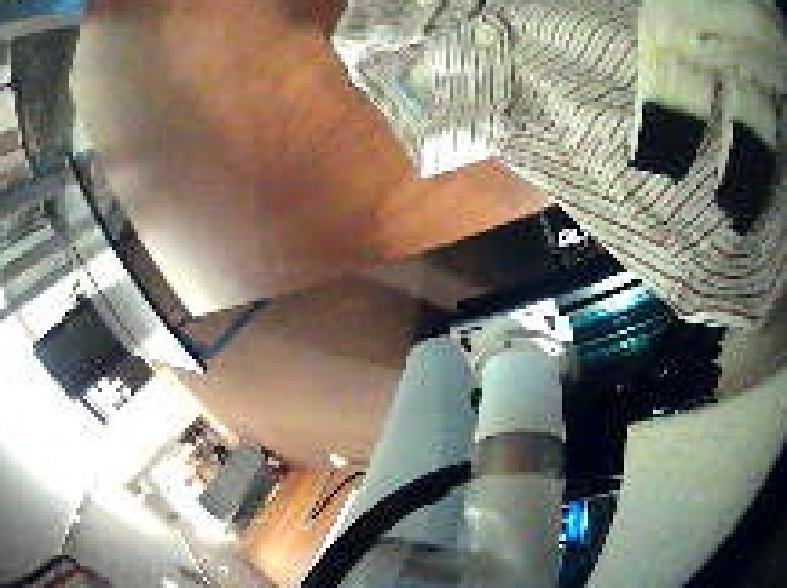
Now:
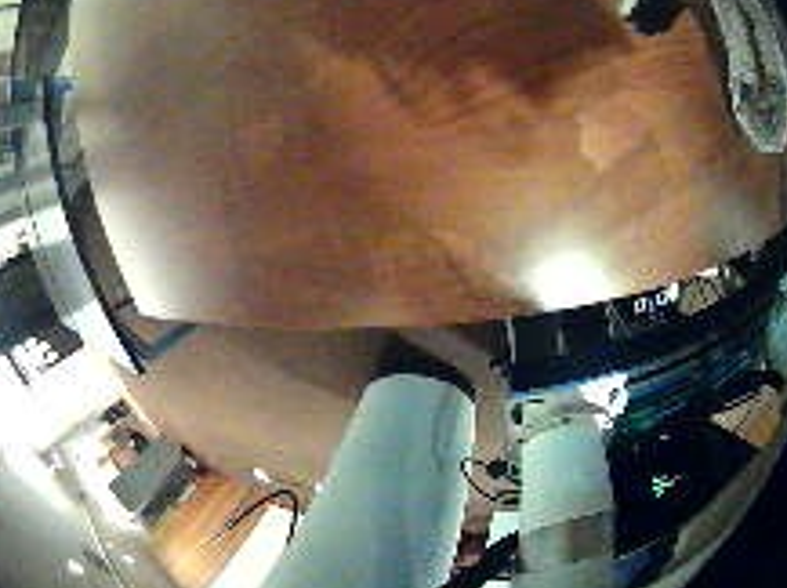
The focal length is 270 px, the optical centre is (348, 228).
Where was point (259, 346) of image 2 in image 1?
[309, 334]
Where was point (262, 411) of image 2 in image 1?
[325, 396]
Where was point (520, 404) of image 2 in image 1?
[465, 332]
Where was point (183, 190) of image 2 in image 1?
[197, 219]
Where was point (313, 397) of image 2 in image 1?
[366, 372]
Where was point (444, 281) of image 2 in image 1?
[342, 242]
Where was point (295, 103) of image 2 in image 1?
[238, 159]
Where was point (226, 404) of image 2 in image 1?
[292, 396]
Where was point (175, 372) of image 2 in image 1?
[238, 372]
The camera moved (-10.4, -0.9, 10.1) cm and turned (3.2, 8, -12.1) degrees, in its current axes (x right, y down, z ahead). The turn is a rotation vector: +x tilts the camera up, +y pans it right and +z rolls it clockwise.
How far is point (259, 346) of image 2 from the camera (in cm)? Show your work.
In image 1: (309, 334)
Lens distortion: too large to triangulate
Depth by eye ≈ 149.2 cm
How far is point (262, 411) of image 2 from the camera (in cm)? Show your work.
In image 1: (325, 396)
Lens distortion: too large to triangulate
Depth by eye ≈ 180.0 cm
